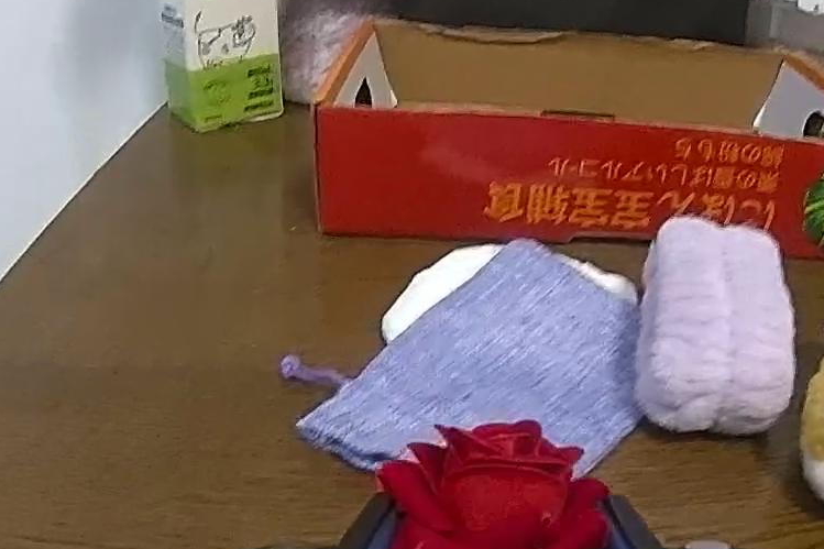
- the red rose seen at [497, 540] camera range: 12.9 cm
- the fuzzy lilac roll seen at [717, 311] distance from the red rose seen at [497, 540]: 17.9 cm
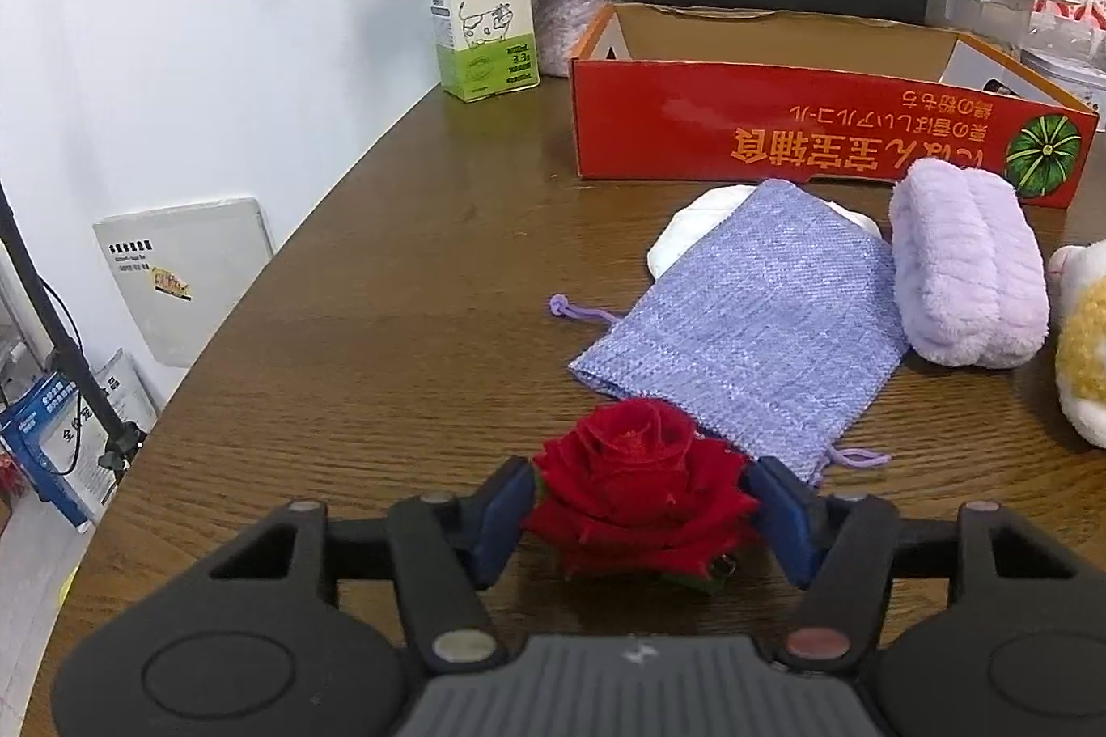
- the red rose seen at [644, 492] camera range: 12.9 cm
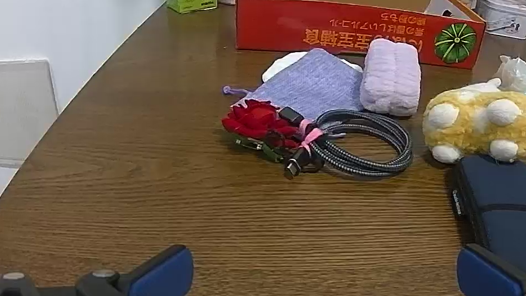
- the lilac plush roll seen at [391, 75] camera range: 37.9 cm
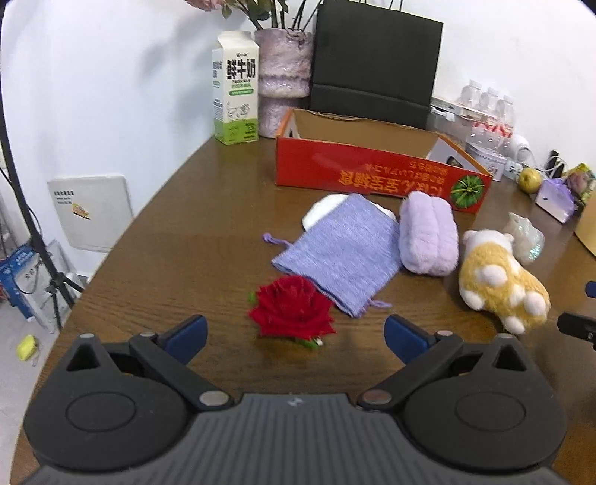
- the red rose seen at [290, 309] camera range: 17.6 cm
